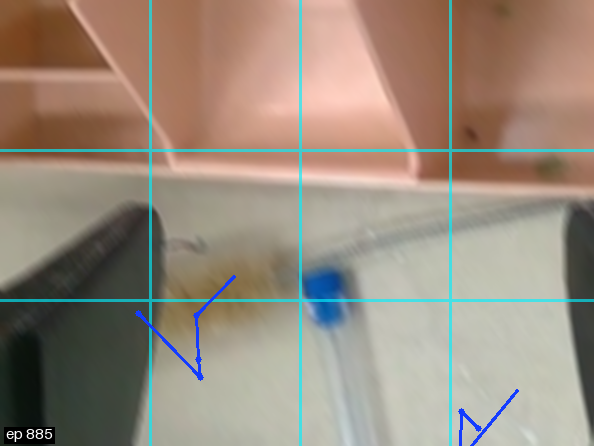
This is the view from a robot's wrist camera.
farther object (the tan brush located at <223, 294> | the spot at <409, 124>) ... The tan brush located at <223, 294>
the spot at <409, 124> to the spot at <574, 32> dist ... 64 mm
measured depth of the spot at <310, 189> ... 328 mm
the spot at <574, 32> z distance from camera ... 279 mm
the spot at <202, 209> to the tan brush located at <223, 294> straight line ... 31 mm
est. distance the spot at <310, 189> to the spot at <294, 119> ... 36 mm
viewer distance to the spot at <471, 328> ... 309 mm
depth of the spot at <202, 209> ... 349 mm
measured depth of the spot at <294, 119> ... 299 mm
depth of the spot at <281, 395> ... 344 mm
